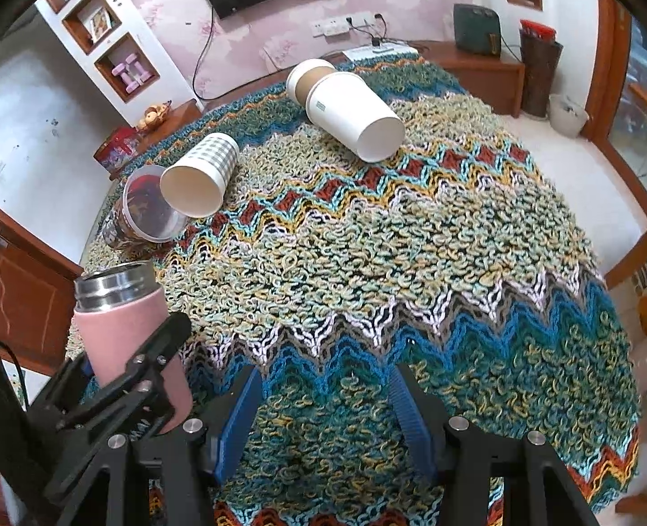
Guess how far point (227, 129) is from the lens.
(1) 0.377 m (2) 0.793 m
1

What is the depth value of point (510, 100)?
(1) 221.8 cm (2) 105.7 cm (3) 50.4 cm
2

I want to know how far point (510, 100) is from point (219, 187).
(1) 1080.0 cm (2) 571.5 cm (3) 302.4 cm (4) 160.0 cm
4

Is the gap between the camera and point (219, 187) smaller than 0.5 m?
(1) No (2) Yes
2

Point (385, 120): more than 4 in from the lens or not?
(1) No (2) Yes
2

